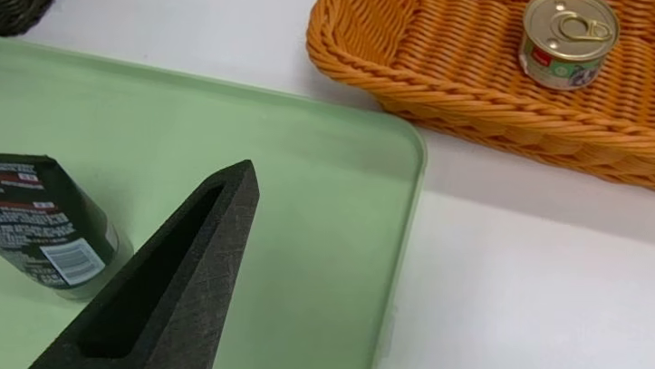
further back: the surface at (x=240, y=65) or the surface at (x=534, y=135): the surface at (x=240, y=65)
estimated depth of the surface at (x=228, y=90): 0.434 meters
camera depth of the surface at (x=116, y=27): 0.488 meters
